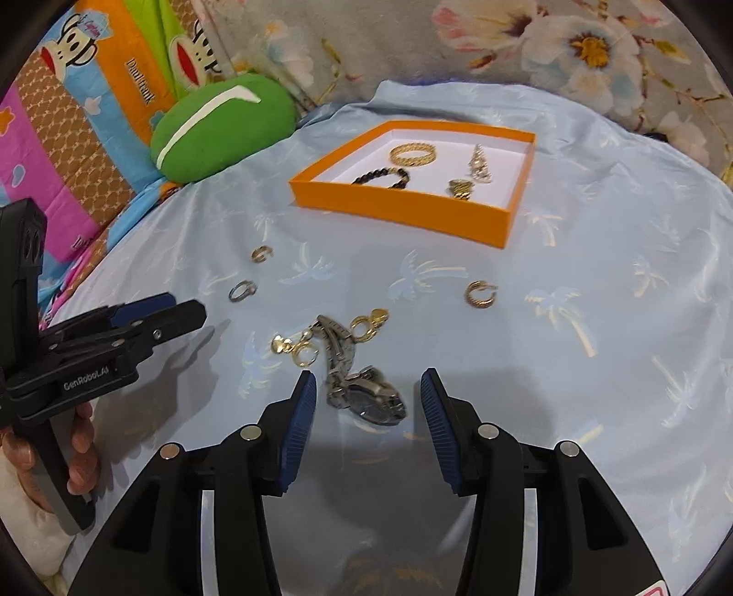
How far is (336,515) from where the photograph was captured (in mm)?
96

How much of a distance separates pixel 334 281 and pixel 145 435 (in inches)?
6.81

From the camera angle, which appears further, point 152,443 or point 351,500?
point 152,443

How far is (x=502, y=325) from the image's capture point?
0.142 meters

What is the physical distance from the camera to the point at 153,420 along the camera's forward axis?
0.457ft

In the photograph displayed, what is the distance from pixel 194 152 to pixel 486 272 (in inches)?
23.81

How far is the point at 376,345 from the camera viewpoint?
0.150 m

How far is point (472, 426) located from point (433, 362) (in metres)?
0.058

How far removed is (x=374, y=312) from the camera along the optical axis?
0.164 m

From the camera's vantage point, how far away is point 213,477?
0.061 meters

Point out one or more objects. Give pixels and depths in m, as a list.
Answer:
- silver watch (367, 394): 0.121 m

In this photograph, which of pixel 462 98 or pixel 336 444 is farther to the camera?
pixel 462 98

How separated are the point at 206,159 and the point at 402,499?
0.638m

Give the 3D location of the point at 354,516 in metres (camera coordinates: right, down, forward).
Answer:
(-0.006, 0.086, 0.095)

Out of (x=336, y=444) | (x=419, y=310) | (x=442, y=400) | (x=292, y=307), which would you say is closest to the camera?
(x=442, y=400)

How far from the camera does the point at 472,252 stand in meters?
0.183

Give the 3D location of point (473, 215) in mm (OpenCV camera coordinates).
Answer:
(70, -62, 174)

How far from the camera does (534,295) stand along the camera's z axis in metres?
0.150
